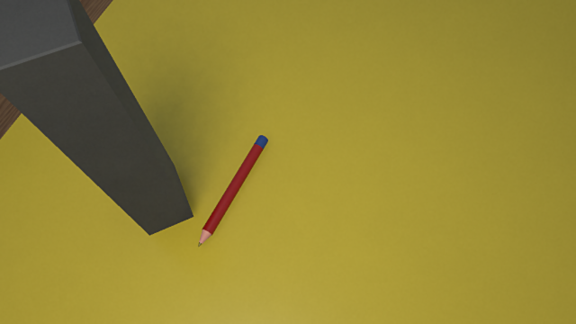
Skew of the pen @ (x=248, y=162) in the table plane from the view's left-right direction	63°
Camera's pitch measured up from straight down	27°
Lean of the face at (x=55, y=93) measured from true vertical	0°
